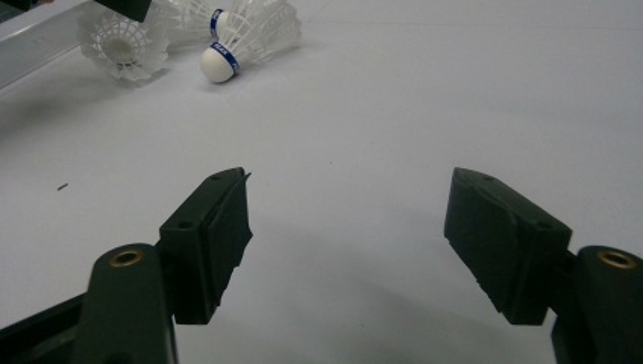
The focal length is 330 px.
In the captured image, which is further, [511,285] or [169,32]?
[169,32]

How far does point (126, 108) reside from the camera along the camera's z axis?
0.253m

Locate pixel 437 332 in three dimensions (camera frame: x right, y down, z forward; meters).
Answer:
(0.040, 0.052, 0.113)

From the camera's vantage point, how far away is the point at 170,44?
12.77 inches

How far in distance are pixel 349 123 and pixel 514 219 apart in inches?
5.40

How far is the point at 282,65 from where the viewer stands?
262mm

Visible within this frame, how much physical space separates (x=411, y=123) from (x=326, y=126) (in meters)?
0.050

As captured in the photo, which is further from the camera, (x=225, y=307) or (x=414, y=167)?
(x=414, y=167)

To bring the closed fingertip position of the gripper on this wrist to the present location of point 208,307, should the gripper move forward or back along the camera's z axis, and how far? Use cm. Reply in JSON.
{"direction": "back", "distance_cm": 4.1}

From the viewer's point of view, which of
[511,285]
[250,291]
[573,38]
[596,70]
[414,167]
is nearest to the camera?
[511,285]

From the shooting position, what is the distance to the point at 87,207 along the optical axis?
0.602 ft

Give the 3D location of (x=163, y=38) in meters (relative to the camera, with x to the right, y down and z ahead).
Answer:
(-0.134, -0.122, 0.278)

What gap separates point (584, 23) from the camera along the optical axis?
0.784ft

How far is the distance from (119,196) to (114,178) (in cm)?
1.9

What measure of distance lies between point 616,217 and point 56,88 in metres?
0.408

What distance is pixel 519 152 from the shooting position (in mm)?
164

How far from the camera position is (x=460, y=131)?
0.180 meters

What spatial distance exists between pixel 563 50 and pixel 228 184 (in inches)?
9.68

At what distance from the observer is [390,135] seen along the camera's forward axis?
186 millimetres

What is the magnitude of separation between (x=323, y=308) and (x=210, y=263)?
6.7cm

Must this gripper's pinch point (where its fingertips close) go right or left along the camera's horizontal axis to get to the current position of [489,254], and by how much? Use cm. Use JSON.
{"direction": "right", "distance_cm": 3.2}

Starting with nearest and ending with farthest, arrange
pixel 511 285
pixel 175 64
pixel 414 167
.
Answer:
pixel 511 285 < pixel 414 167 < pixel 175 64

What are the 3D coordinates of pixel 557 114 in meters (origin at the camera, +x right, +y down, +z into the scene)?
(0.129, -0.037, 0.178)

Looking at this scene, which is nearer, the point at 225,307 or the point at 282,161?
the point at 225,307

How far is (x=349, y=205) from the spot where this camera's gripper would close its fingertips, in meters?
0.045

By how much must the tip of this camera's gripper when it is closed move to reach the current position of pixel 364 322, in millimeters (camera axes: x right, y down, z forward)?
(7, 44, 7)

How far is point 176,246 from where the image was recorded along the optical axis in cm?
6.7
